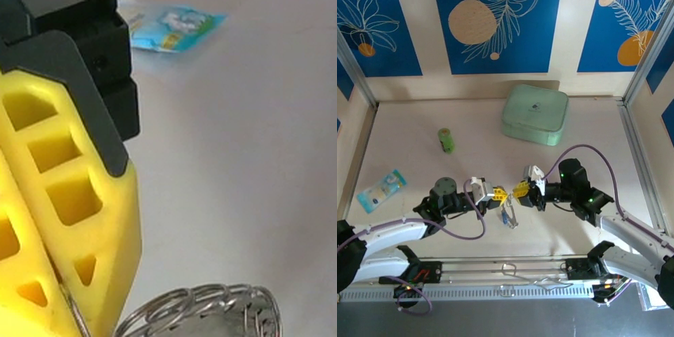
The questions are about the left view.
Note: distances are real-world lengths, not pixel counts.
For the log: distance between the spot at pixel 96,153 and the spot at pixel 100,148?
0.2 cm
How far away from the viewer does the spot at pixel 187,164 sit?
42.5 cm
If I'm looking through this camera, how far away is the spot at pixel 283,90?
49.4 cm
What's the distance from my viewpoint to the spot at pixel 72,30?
15.9 cm
